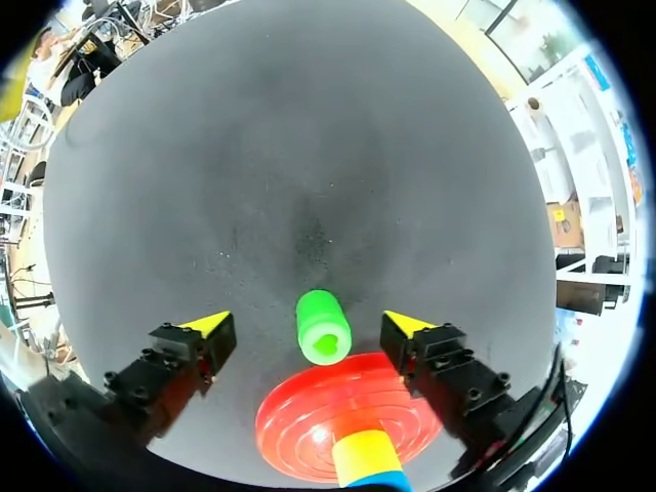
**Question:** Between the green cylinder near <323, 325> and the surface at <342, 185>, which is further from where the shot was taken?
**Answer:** the surface at <342, 185>

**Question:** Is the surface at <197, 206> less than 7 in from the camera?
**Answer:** yes

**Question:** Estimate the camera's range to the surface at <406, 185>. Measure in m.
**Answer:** about 0.141 m

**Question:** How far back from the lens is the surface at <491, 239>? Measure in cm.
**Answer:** about 14.3 cm

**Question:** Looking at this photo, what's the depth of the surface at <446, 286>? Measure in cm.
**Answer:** about 14.0 cm

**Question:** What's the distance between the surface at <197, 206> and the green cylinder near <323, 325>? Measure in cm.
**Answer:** about 11.6 cm

